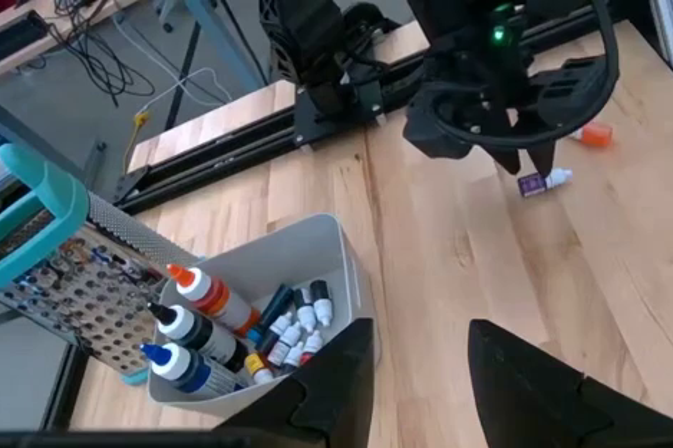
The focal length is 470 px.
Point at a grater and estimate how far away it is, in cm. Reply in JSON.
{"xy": [63, 259], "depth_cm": 39.8}
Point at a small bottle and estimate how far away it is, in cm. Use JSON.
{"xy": [184, 325], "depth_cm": 40.0}
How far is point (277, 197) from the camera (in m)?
0.60
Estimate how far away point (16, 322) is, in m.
2.23
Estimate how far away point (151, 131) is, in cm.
281.6
